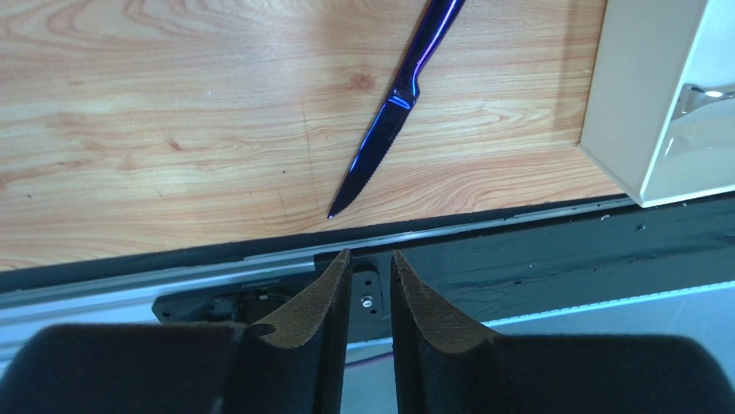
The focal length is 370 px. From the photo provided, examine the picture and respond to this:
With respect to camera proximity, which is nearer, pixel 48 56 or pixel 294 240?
pixel 48 56

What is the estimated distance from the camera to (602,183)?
305 mm

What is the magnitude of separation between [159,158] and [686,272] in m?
0.495

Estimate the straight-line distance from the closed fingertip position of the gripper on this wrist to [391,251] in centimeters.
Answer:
17.5

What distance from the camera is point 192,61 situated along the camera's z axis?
0.720 feet

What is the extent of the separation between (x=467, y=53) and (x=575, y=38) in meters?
0.069

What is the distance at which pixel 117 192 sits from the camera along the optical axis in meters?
0.266

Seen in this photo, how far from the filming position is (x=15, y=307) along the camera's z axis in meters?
0.320

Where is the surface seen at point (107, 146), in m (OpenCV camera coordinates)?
(-0.176, -0.042, 0.244)

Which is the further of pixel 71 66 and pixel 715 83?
pixel 715 83

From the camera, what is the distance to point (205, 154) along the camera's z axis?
10.04 inches

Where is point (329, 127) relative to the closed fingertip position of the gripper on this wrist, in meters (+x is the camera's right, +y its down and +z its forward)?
(-0.028, -0.075, 0.104)

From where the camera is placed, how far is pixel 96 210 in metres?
0.272

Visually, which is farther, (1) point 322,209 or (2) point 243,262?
(2) point 243,262

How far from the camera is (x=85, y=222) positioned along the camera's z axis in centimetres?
27.7

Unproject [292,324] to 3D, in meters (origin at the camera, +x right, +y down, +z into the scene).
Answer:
(-0.016, 0.023, 0.076)

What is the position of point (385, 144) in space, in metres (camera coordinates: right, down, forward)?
(0.009, -0.047, 0.263)

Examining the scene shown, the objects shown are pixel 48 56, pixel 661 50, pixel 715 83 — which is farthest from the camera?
pixel 715 83

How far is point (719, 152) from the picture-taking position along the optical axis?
25.3 cm

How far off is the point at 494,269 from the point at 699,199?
188 mm

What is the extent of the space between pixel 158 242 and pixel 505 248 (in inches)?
11.52

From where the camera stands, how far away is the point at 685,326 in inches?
17.30

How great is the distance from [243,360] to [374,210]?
0.874 ft

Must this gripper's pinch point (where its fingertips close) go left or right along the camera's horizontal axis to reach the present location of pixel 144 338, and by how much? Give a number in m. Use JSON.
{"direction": "left", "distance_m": 0.019}

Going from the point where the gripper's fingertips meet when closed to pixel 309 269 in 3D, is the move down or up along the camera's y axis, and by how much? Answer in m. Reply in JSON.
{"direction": "down", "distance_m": 0.032}

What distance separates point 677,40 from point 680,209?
21.3cm

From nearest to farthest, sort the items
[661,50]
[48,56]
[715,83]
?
[661,50]
[48,56]
[715,83]
